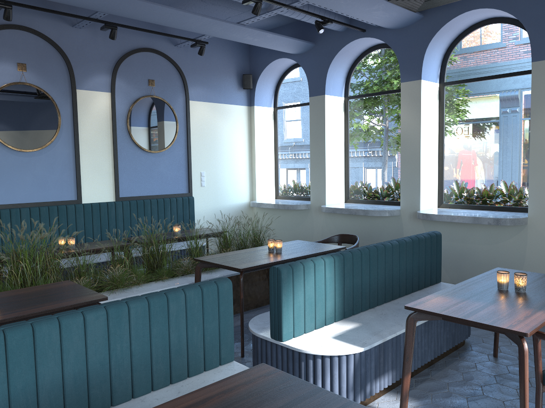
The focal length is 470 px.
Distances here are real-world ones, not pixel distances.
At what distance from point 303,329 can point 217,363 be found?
73 centimetres

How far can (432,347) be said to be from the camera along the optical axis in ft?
12.1

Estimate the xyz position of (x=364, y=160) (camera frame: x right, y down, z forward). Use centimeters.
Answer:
(143, -68, 731)

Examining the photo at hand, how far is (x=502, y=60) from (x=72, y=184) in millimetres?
5709

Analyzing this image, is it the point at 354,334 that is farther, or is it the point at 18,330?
the point at 354,334

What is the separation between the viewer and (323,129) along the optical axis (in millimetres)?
7233

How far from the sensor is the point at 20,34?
5793 mm

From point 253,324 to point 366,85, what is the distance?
4.86 metres

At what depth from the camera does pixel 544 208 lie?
509 cm

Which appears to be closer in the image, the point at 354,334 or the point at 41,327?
the point at 41,327

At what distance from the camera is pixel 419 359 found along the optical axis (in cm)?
354

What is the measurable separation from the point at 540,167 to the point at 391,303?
2526 mm

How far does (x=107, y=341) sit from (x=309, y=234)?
5507 mm

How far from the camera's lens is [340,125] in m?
7.47

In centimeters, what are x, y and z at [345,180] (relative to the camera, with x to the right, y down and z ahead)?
(117, -38, 759)

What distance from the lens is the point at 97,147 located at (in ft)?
21.4

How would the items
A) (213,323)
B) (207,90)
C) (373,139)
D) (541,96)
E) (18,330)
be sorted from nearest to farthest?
(18,330) → (213,323) → (541,96) → (373,139) → (207,90)

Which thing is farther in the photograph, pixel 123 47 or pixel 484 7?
pixel 123 47

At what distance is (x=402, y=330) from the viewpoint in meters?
3.30

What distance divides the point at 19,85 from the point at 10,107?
303 mm

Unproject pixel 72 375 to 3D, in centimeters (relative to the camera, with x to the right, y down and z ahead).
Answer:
(-91, 78, 215)

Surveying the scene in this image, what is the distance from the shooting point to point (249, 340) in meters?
4.39

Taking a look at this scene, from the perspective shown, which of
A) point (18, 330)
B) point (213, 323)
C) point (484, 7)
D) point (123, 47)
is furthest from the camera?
point (123, 47)
